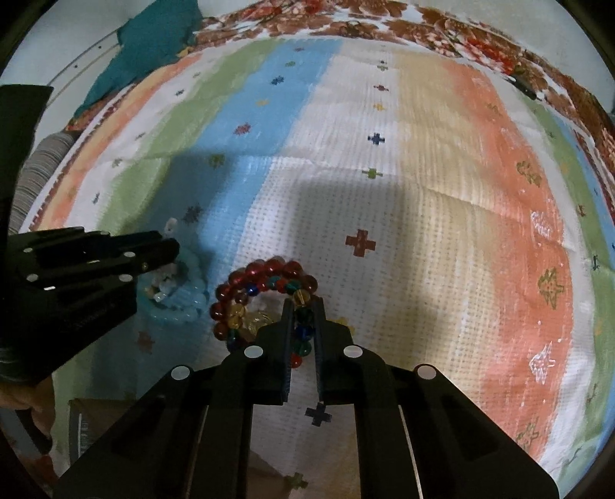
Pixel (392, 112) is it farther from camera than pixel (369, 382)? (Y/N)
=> Y
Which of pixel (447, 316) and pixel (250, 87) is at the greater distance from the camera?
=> Pixel (250, 87)
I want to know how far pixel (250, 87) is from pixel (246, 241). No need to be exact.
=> Approximately 25 cm
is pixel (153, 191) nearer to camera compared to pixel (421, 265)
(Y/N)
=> N
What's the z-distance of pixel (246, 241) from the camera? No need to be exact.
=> Approximately 17 cm
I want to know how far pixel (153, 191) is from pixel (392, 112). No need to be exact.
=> Approximately 27 cm
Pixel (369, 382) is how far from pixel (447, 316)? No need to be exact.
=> Approximately 10 cm
